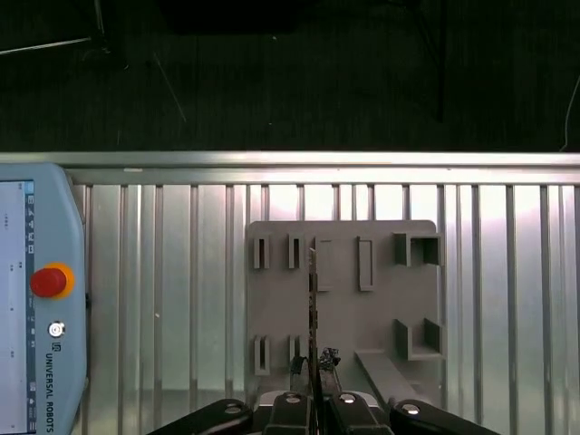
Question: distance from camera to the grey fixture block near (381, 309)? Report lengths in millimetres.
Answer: 392 millimetres

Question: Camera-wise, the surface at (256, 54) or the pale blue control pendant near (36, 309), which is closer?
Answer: the pale blue control pendant near (36, 309)

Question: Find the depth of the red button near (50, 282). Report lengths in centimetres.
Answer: 34.5 centimetres

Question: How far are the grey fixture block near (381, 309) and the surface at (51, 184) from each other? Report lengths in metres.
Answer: 0.372 metres

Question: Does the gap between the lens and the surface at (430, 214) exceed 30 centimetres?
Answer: yes

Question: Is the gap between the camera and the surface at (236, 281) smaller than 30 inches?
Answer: yes

